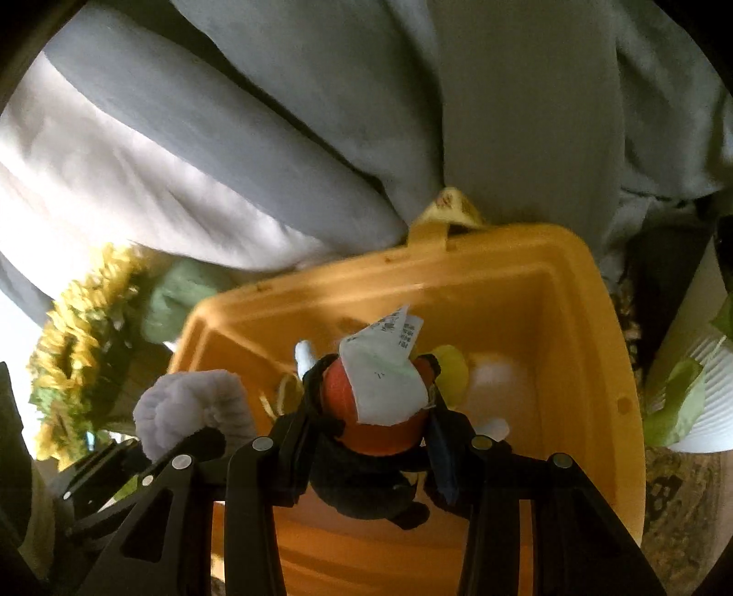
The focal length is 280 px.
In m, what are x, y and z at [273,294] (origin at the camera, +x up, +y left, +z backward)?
(0.014, 0.066, -0.183)

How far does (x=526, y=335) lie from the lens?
17.8cm

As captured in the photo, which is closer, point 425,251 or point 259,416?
point 425,251

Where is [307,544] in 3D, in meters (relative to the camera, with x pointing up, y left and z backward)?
(-0.176, 0.049, -0.160)

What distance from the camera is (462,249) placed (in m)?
0.14

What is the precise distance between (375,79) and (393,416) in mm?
151

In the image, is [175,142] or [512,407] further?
[512,407]

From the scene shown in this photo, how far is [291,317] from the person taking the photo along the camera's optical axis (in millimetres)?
194

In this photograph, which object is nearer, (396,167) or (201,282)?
(396,167)

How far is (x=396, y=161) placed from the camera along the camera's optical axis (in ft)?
0.50

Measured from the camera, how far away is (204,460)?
105mm

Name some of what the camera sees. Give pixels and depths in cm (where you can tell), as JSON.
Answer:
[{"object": "white ribbed pot", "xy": [711, 394]}, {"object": "orange bin", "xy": [573, 298], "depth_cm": 10.5}, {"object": "white label", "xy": [385, 385], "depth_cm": 9.1}, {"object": "lilac cloth", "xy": [193, 408], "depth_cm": 11.1}]

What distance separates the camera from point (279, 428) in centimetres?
8.8

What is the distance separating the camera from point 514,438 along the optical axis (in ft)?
0.61

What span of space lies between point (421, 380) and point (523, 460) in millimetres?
45

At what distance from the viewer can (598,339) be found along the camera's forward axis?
0.284 ft

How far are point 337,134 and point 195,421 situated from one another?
0.17 meters

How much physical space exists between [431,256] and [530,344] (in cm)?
11.1
